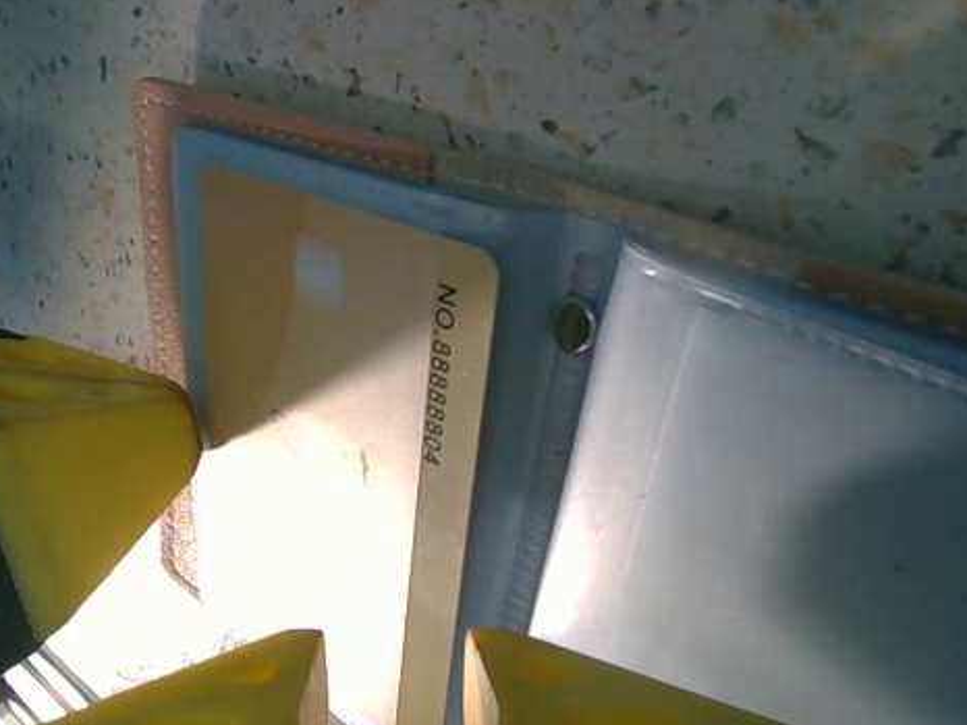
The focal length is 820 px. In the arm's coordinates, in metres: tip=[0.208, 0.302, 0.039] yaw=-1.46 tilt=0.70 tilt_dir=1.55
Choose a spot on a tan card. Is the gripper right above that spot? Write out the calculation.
Tan card: at (320, 424)
Going straight down, the gripper lands at: (496, 582)
Offset right in the picture: about -0.029 m
Offset up in the picture: about 0.016 m
Picture right, in the arm's axes = (cos(yaw), sin(yaw)) = (cos(-1.46), sin(-1.46)) = (0.111, -0.994)
Picture up, in the arm's axes = (-sin(yaw), cos(yaw)) = (0.994, 0.111)
Move = offset right * picture right + offset up * picture up = -0.029 * (0.111, -0.994) + 0.016 * (0.994, 0.111) = (0.013, 0.031) m
Goal = tip + move = (0.208, 0.302) + (0.013, 0.031) = (0.221, 0.333) m
Length of the move = sqrt(0.013^2 + 0.031^2) = 0.034 m
Lined up (within 0.02 m)? 0.034 >= 0.02, so no
